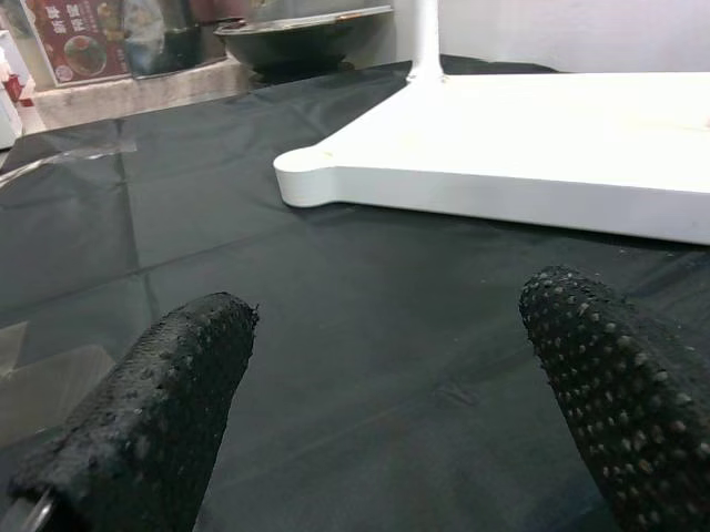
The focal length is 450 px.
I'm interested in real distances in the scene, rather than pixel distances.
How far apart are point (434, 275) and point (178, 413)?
20.5cm

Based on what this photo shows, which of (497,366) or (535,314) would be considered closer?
(535,314)

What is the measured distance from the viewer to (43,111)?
101.8cm

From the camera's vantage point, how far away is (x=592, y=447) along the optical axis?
75 millimetres

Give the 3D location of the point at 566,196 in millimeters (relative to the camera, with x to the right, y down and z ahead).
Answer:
(129, -44, 278)

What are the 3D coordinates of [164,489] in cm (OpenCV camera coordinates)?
(-2.7, 3.1, 6.1)

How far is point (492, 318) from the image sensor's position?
0.723ft

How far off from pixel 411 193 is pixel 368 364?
6.32 inches

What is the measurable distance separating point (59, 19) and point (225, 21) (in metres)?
0.389

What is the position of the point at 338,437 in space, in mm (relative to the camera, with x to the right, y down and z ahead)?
(-8, 65, 170)

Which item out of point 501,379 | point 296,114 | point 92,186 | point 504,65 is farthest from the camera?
point 504,65

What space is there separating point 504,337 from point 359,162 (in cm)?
18.3

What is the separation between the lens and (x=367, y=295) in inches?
9.66

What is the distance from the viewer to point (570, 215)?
0.926 feet

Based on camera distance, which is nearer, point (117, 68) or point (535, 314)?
point (535, 314)

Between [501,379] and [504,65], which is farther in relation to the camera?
[504,65]

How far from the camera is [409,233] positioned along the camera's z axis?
0.301 meters

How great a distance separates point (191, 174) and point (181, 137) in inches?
5.84

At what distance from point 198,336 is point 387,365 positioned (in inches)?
5.31

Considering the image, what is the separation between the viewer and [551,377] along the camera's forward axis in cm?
8.8

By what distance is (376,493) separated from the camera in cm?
14.9

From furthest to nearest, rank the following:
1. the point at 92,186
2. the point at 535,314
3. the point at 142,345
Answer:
1. the point at 92,186
2. the point at 535,314
3. the point at 142,345

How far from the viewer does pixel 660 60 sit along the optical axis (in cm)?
58.9
